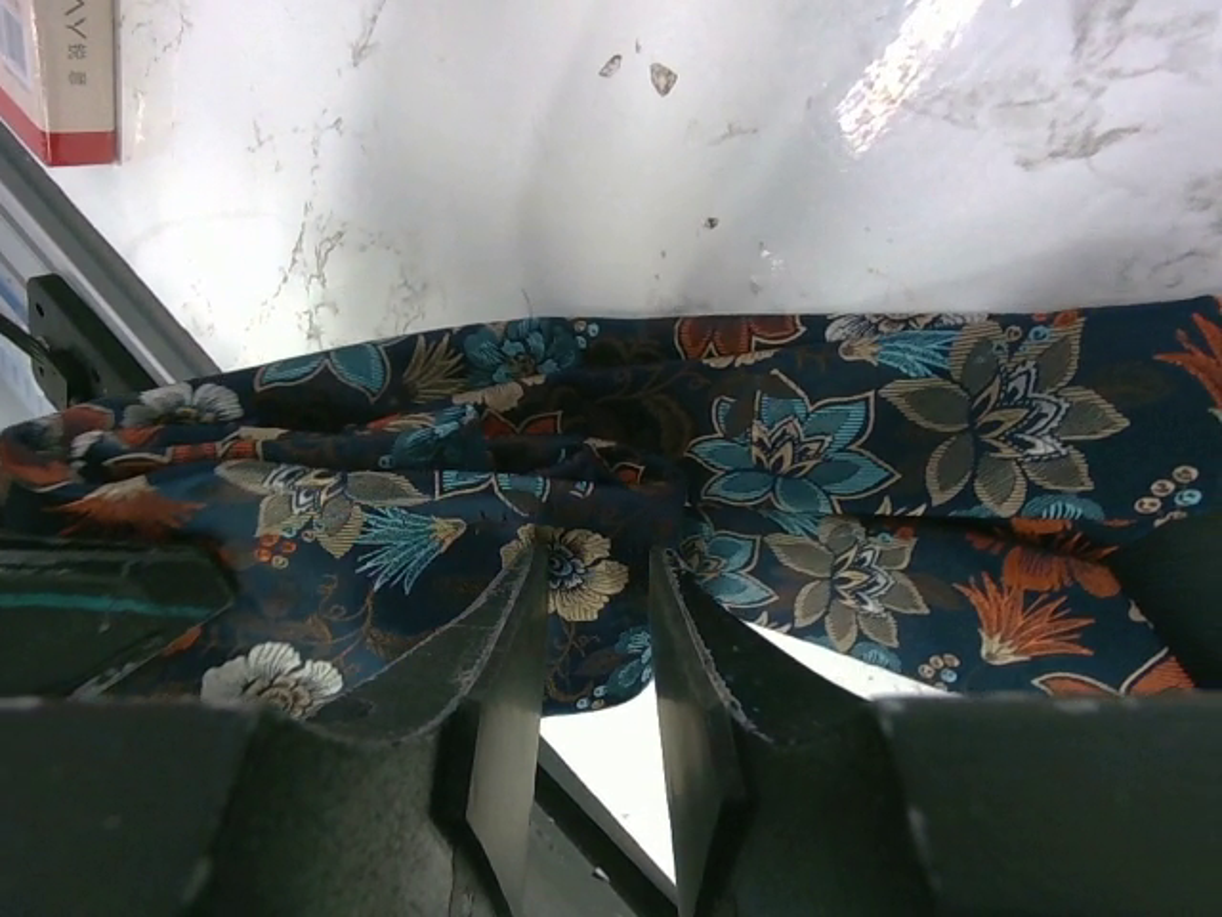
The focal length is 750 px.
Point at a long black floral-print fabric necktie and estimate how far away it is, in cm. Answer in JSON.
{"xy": [905, 491], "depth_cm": 12.9}
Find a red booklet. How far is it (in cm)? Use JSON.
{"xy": [58, 42], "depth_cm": 21.7}
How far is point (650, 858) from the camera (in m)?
0.241
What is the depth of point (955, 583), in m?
0.130
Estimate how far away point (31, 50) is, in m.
0.216
